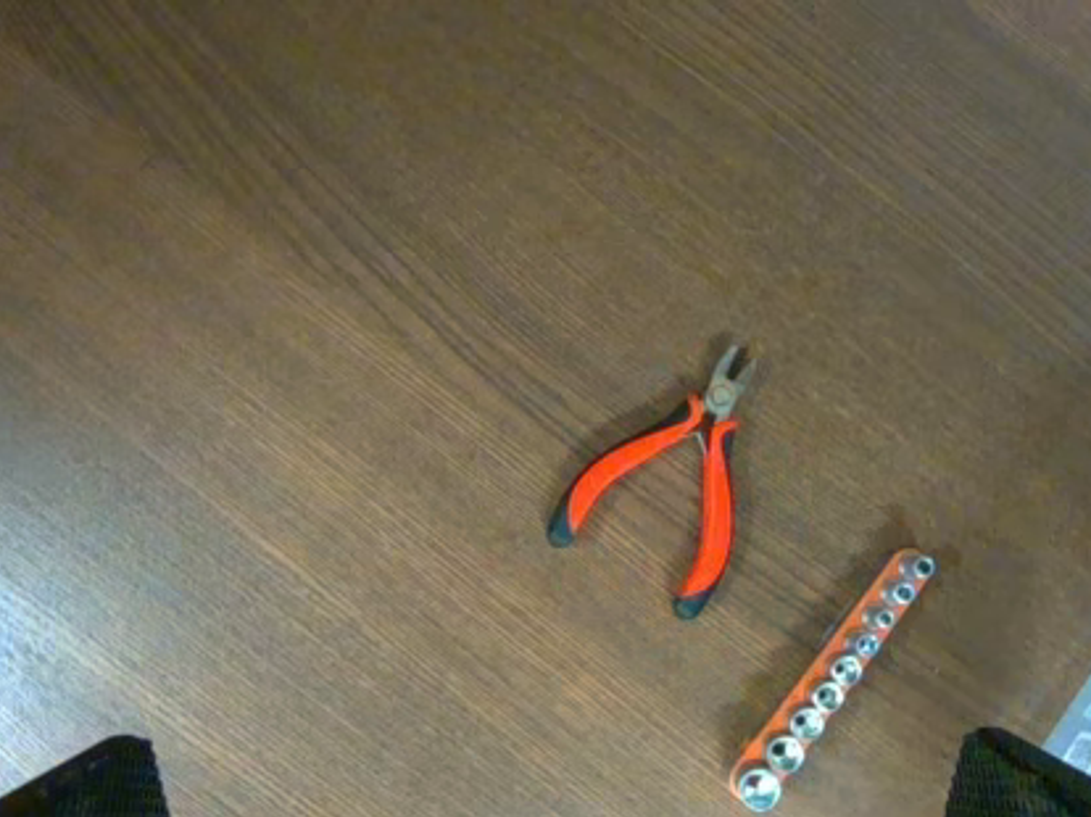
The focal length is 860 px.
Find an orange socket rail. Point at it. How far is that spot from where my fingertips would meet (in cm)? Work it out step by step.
Where the fingertips would meet: pixel (557, 780), depth ≈ 9.5 cm
Orange socket rail: pixel (776, 755), depth ≈ 32.9 cm
Forward = object depth − fingertip depth = 32.9 − 9.5 = 23.4 cm
Right of the fingertips ≈ 8.2 cm
Down from the fingertips ≈ 7.3 cm
Total distance = √(forward² + right² + down²) = √(23.4² + 8.2² + 7.3²) = 25.8 cm
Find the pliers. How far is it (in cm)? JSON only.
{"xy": [699, 420], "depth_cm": 34.8}
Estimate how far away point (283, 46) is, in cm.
36.6
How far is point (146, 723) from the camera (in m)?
0.335
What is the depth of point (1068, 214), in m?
0.372
